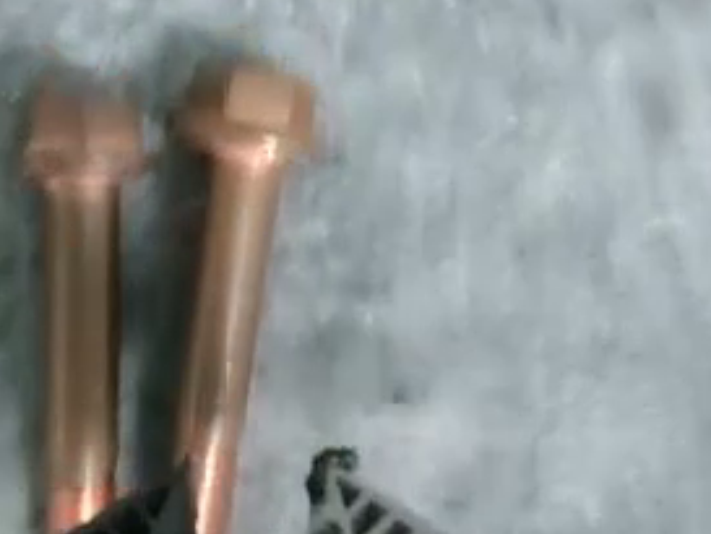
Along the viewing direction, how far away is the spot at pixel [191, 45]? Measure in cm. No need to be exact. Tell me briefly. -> About 15 centimeters from the camera.
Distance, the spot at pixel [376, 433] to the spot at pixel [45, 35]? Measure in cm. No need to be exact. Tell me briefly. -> Around 7 centimeters.
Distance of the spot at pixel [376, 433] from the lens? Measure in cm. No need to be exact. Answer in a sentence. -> The camera is 16 centimeters from the spot at pixel [376, 433].
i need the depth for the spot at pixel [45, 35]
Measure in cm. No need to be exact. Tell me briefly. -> 15 centimeters.
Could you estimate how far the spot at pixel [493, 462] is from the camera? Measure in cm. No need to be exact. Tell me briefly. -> Approximately 16 centimeters.
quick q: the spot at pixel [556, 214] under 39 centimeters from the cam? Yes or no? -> Yes.
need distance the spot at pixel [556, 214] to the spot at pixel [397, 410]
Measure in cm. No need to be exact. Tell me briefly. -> ~3 centimeters
